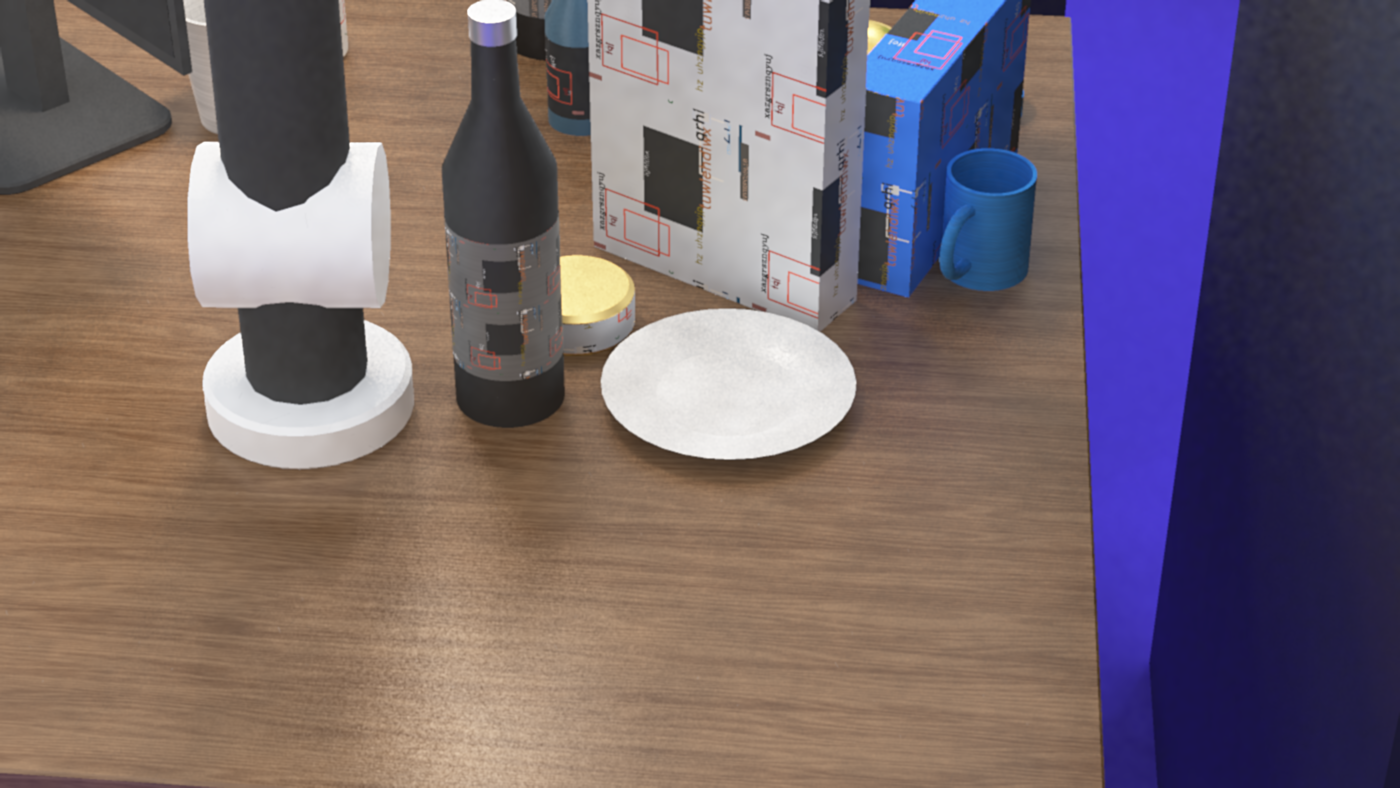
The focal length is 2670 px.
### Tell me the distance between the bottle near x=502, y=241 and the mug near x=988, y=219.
~0.39m

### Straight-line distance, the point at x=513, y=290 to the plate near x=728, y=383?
~0.19m

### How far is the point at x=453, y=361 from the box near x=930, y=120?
~0.38m

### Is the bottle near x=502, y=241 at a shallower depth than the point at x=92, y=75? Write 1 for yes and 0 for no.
1

